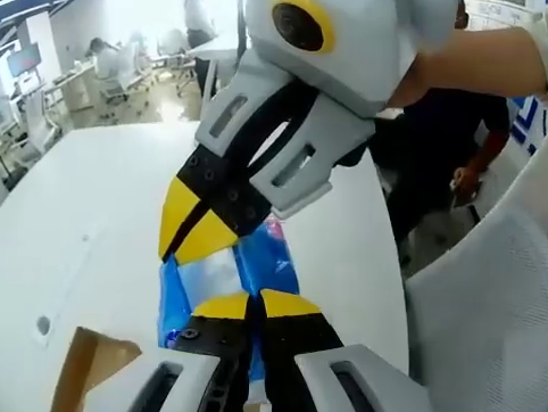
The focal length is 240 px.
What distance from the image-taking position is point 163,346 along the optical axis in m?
0.098

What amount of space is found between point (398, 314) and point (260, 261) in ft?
0.968

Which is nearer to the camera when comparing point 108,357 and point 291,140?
point 291,140

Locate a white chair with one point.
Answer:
(499, 334)

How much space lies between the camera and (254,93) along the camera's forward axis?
4.43 inches

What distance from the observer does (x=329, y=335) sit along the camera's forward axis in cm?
7.0

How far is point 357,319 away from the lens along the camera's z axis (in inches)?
12.07

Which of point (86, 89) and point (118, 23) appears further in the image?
point (118, 23)

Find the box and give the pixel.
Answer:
(80, 377)

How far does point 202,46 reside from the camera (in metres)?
1.886

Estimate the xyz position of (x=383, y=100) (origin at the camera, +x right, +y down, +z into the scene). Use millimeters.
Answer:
(43, -39, 78)

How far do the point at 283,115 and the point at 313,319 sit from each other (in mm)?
101

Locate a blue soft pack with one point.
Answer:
(226, 277)

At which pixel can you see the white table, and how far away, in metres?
(91, 220), 0.424 metres

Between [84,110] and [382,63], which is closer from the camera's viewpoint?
[382,63]

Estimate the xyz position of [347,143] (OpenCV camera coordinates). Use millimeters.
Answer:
(34, -28, 104)

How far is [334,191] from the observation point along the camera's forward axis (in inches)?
19.00

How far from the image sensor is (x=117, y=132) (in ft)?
2.273

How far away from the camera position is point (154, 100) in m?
2.845

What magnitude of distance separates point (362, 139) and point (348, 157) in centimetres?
1.2

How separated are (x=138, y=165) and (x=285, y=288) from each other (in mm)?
580
